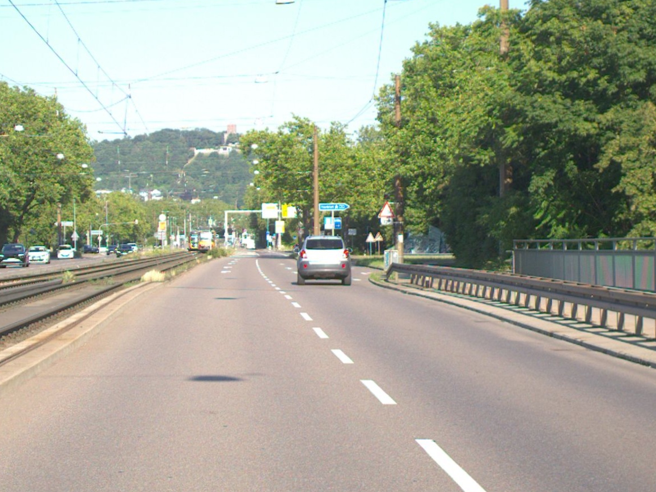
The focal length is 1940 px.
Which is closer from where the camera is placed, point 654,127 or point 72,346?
point 72,346

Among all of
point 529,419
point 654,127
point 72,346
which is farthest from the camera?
point 654,127

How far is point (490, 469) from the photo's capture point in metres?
12.6

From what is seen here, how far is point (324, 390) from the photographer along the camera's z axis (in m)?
18.5

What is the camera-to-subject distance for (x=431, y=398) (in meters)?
17.9

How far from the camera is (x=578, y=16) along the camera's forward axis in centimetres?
6042

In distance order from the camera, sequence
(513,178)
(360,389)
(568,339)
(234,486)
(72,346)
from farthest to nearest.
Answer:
(513,178)
(568,339)
(72,346)
(360,389)
(234,486)

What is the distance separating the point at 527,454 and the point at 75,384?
671 cm

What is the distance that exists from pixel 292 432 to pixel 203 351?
10.1 meters

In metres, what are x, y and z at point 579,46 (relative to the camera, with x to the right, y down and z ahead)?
(7.71, -6.10, 60.19)

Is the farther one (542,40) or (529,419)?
(542,40)

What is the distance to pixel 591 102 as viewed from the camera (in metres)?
59.5

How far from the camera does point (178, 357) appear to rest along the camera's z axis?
2328 centimetres

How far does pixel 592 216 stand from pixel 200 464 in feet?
185

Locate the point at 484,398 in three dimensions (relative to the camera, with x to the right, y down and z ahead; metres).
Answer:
(1.44, 1.40, 17.96)

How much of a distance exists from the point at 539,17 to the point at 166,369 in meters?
45.6

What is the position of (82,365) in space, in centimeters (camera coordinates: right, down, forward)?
(-273, 133, 2157)

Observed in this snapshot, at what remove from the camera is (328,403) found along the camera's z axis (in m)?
17.0

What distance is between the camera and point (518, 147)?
6872 cm

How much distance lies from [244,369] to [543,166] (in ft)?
180

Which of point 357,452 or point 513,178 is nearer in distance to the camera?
point 357,452

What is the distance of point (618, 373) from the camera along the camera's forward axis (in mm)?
21785

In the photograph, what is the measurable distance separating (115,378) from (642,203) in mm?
44287
